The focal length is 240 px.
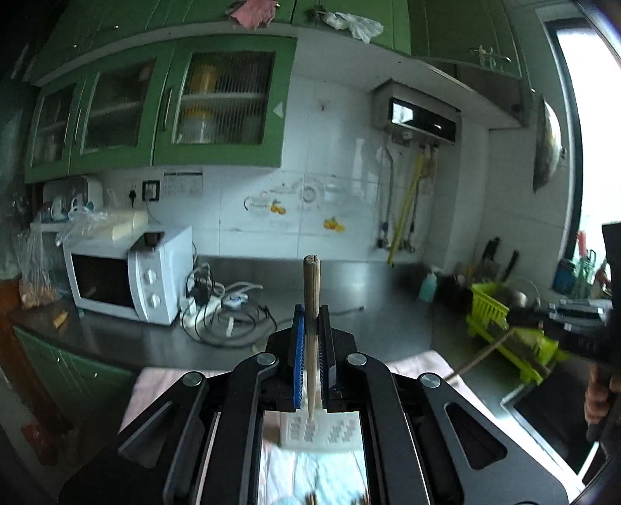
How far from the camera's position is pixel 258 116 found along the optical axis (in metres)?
0.572

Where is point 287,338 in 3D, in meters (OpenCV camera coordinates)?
(-0.011, 0.037, 0.095)

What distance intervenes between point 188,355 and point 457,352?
2.627ft

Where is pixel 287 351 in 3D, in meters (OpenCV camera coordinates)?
(-0.010, 0.039, 0.086)

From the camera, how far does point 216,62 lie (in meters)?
0.497

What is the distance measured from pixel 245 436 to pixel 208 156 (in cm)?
63.3

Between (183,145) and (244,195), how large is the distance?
1.276 feet

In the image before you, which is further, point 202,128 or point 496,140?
point 496,140

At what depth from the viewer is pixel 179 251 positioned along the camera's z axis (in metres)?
0.687

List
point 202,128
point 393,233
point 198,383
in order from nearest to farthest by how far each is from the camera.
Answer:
point 198,383
point 202,128
point 393,233

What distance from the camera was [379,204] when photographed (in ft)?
3.362

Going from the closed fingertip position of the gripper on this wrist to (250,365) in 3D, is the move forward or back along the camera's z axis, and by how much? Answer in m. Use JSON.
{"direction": "back", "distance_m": 0.056}

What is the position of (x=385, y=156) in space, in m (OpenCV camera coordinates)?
(0.317, -0.415, 0.961)

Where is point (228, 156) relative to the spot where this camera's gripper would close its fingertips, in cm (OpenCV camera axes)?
(-21.8, -27.9, 42.8)

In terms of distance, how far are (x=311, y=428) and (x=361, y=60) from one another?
3.058 ft

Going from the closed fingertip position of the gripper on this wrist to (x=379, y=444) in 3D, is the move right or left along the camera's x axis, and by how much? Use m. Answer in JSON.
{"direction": "right", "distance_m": 0.017}

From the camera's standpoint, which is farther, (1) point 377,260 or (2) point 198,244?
(1) point 377,260

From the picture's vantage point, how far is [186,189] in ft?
2.743

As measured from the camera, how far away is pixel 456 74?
2.386 ft

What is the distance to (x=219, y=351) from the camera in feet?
1.852

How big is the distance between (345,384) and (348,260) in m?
1.012

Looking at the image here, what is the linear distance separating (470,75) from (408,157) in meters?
0.583

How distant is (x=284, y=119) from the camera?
0.558m

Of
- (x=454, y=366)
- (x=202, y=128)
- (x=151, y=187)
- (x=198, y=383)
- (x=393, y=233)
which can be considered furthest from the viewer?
(x=393, y=233)

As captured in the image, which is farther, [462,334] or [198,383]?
[462,334]

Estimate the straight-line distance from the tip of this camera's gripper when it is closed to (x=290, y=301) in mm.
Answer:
787

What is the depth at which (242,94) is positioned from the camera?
0.541 metres
